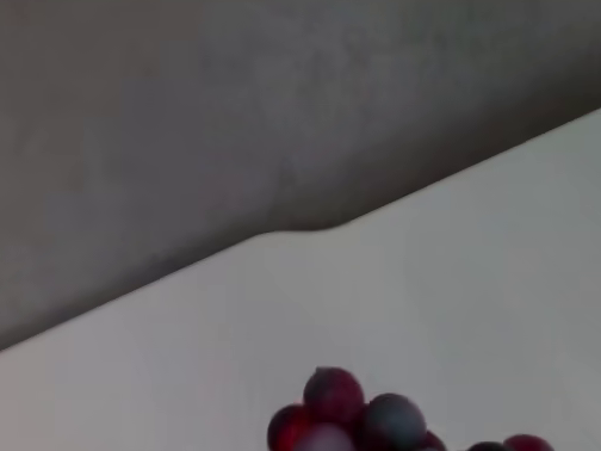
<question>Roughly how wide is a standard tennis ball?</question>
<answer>About 6.7 cm</answer>
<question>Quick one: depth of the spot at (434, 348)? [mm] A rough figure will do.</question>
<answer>418 millimeters</answer>
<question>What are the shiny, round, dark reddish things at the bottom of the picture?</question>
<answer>Red grapes</answer>
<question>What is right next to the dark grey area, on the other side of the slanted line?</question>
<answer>A smooth, pale surface is right next to it.</answer>
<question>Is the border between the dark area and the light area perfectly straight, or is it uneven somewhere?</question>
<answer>It is mostly straight, with a small uneven kink near the middle.</answer>
